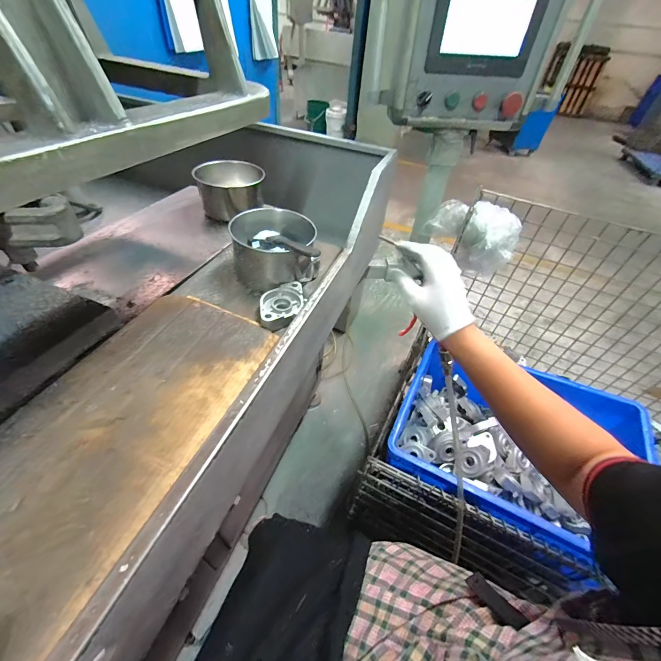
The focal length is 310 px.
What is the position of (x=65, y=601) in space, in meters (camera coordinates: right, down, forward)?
(-0.195, 0.200, 0.230)

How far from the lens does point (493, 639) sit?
1.110ft

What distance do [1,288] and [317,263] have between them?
415 millimetres

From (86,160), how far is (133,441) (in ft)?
0.831

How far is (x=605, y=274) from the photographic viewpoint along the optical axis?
0.975m

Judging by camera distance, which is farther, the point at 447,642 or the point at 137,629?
the point at 447,642

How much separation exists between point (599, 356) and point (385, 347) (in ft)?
2.866

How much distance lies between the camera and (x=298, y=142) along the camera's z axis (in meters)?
0.771

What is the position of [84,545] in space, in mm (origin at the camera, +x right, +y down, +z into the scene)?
(-200, 174, 253)

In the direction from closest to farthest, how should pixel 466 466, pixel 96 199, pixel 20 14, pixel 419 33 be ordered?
pixel 20 14 → pixel 419 33 → pixel 466 466 → pixel 96 199

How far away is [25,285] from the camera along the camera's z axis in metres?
0.409

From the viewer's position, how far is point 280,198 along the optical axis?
0.885 m

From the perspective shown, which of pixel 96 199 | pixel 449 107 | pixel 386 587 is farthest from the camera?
pixel 96 199

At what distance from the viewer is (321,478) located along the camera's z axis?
3.676ft

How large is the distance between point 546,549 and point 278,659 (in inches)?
21.07

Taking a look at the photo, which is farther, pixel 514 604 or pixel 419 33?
pixel 419 33

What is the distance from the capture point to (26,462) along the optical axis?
284mm

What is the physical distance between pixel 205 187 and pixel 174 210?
126mm

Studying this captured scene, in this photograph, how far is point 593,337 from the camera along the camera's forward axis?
113.9 centimetres

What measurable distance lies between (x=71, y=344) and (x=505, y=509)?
793 millimetres

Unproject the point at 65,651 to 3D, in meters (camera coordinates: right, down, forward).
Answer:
(-0.171, 0.207, 0.201)

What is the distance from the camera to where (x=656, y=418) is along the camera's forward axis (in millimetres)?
1278

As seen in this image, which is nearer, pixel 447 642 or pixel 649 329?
pixel 447 642
